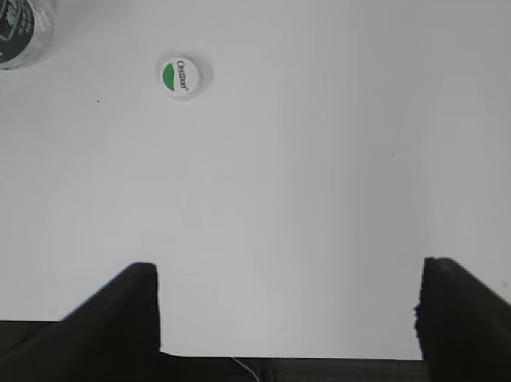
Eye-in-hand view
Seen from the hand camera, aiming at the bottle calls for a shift up.
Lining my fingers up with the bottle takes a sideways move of 18 centimeters left.
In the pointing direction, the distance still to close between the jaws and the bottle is 26 centimeters.
